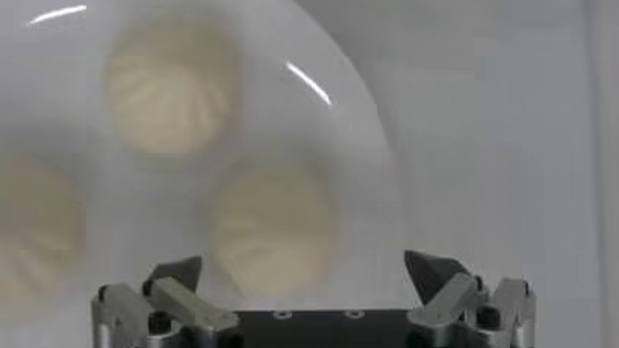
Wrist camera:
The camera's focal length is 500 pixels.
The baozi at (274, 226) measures 0.085 m across.
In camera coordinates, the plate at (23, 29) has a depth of 0.281 m.
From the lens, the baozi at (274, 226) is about 0.332 m away.
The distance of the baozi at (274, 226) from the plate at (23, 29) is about 0.192 m.
